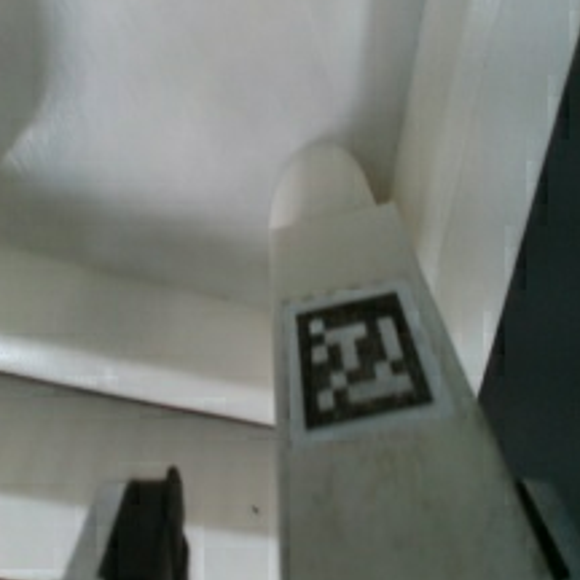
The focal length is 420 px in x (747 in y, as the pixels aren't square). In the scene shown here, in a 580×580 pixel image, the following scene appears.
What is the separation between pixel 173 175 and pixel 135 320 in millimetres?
27

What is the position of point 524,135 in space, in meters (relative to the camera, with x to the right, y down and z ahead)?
(0.056, -0.021, 0.102)

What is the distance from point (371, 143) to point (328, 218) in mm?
35

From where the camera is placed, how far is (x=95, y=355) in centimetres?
11.4

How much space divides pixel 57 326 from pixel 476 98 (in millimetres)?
112

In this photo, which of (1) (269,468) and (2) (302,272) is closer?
(2) (302,272)

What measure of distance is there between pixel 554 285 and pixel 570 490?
60 mm

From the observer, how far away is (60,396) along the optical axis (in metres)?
0.14

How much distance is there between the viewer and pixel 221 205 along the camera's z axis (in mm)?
132

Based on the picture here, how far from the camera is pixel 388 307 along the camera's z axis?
0.08 meters

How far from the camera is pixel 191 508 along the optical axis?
0.13 m

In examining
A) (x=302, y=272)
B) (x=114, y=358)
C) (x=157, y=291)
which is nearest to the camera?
(x=302, y=272)

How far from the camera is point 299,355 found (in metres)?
0.08

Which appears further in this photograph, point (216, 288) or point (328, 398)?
point (216, 288)

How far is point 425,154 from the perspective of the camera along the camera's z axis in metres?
0.11

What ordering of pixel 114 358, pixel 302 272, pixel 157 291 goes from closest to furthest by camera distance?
pixel 302 272, pixel 114 358, pixel 157 291

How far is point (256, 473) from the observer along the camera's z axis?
0.14 m

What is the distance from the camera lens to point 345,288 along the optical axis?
0.09m

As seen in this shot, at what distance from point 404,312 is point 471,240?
0.04 m

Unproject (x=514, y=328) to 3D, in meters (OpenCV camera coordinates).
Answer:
(0.080, 0.008, 0.152)

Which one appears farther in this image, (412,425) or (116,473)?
(116,473)

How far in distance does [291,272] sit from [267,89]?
0.145 ft

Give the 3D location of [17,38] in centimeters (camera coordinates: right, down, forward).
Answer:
(-7.4, -3.8, 11.5)
